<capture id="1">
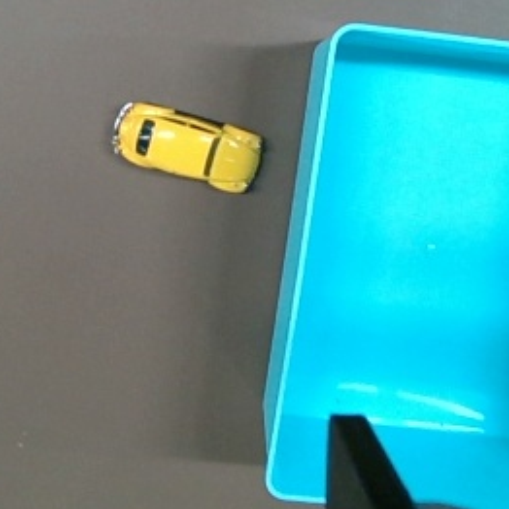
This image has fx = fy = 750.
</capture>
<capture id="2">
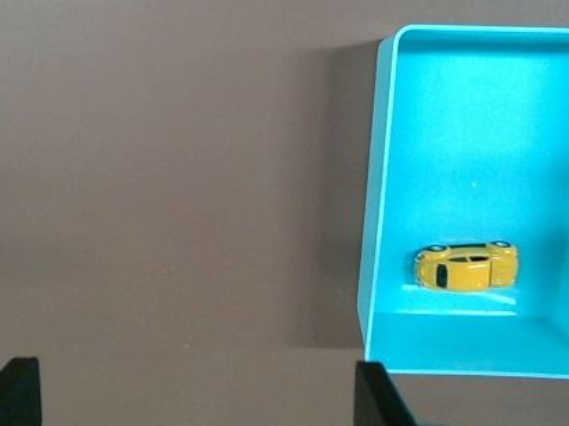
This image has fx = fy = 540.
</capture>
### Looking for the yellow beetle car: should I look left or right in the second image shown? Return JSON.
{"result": "right"}

